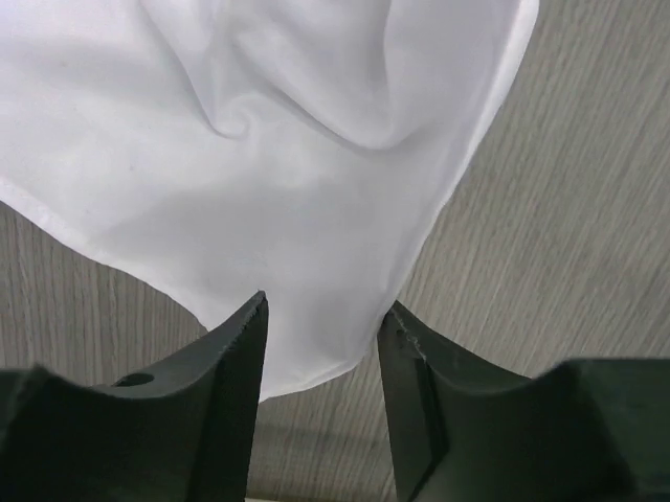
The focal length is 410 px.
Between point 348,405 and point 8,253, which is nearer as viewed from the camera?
point 8,253

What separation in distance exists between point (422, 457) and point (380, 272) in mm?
96

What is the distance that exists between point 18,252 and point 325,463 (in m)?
0.179

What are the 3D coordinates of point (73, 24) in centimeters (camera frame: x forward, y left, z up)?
(13.2, 8.5, 7.5)

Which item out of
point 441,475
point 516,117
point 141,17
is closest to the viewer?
point 441,475

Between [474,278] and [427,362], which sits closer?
[427,362]

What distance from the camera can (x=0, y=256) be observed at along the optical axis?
0.171 meters

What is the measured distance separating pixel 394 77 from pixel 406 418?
0.364ft

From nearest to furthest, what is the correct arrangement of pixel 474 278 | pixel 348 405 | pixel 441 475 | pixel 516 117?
pixel 441 475, pixel 516 117, pixel 474 278, pixel 348 405

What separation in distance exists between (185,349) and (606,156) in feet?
0.550

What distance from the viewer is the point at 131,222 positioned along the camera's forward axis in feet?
0.522

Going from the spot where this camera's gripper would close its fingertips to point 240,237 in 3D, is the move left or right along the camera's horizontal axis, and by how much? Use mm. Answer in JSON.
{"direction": "left", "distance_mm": 36}

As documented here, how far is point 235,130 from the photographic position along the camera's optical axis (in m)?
0.147

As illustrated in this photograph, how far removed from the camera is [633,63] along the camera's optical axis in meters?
0.148

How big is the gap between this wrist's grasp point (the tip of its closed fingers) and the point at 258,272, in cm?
4.0

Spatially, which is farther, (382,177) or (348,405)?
(348,405)

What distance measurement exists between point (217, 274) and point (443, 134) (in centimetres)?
10.7

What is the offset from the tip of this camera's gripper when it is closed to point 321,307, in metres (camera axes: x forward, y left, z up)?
(0.030, 0.003, -0.006)

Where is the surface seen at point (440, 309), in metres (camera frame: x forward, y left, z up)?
(0.186, -0.047, -0.025)

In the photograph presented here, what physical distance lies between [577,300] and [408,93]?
122 mm

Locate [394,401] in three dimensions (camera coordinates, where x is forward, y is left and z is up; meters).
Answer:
(0.116, -0.016, -0.042)

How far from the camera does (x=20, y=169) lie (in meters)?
0.153

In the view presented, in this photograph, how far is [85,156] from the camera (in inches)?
5.92

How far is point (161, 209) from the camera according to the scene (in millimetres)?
158

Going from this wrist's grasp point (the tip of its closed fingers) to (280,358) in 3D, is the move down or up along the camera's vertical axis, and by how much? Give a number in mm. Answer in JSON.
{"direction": "down", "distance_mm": 31}

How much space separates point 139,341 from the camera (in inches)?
7.43

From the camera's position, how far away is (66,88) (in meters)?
0.143
